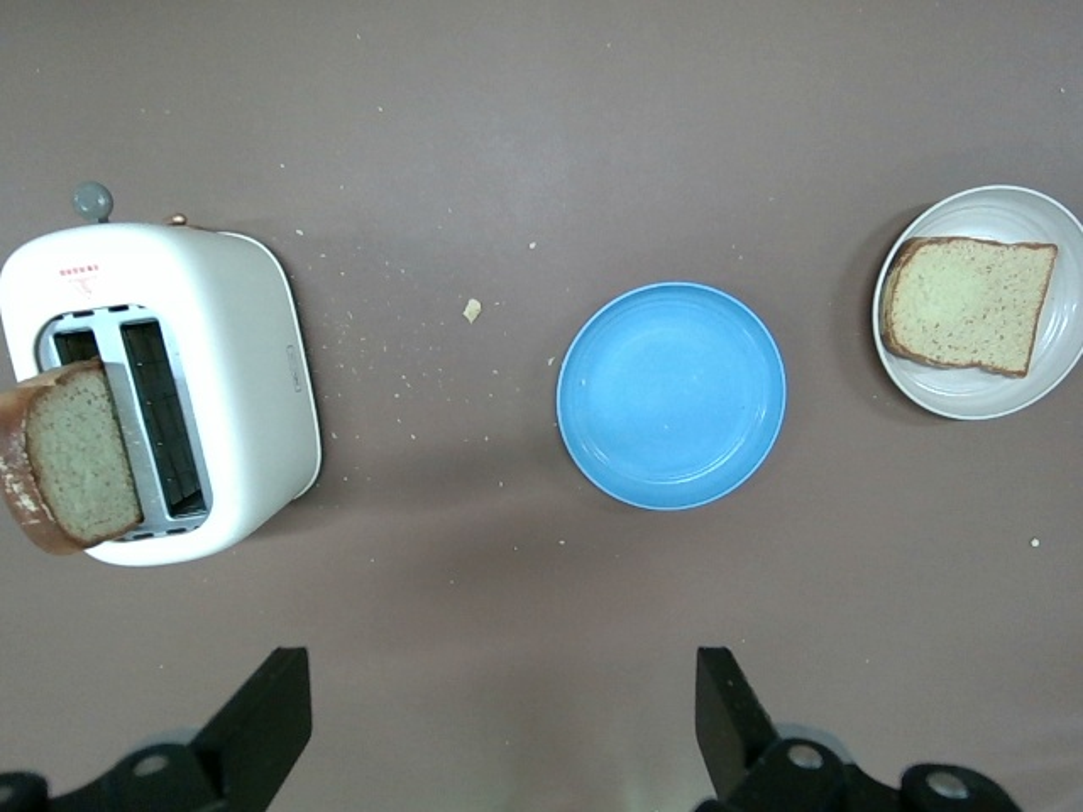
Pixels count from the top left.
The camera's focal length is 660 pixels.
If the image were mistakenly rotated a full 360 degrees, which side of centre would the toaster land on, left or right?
left
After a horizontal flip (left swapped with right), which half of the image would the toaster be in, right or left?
right
